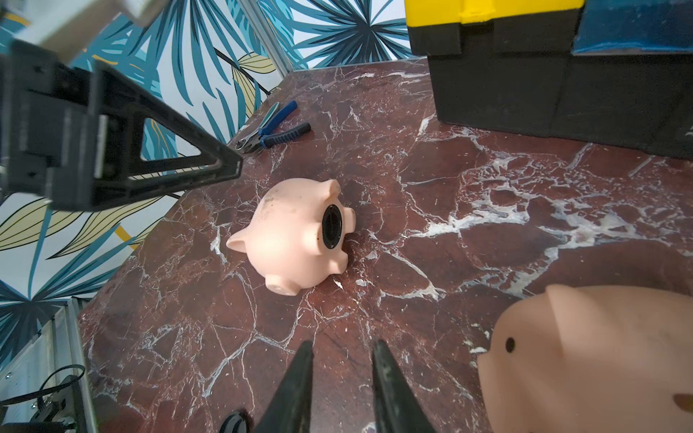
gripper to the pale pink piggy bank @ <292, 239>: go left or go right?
My answer: left.

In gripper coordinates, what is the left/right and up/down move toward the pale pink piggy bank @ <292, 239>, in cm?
Move 4.6cm to the left and 3.3cm down.

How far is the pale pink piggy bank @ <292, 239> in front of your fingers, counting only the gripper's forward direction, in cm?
Still 12.8cm.

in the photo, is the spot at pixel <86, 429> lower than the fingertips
Yes.

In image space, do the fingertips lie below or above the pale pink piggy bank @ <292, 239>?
In the picture, the fingertips are below the pale pink piggy bank @ <292, 239>.

